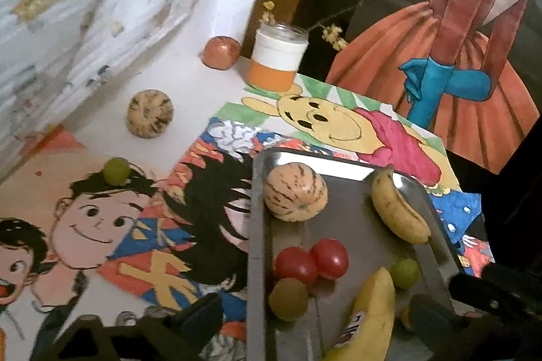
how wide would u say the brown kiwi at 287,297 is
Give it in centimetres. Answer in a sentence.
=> To fit around the brown kiwi at 287,297, the fingers should spread 2.6 centimetres.
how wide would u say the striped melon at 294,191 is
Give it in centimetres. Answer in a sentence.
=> To fit around the striped melon at 294,191, the fingers should spread 5.4 centimetres.
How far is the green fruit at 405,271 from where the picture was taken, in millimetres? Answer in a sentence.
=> The distance between the lens and the green fruit at 405,271 is 267 millimetres.
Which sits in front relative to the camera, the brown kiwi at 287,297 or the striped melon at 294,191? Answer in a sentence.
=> In the depth comparison of the brown kiwi at 287,297 and the striped melon at 294,191, the closer one is the brown kiwi.
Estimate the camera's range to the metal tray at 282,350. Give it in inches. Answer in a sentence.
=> Relative to the camera, the metal tray at 282,350 sits at a depth of 7.9 inches.
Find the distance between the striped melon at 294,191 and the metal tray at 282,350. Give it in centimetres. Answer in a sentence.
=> From the striped melon at 294,191 to the metal tray at 282,350 it is 12.5 centimetres.
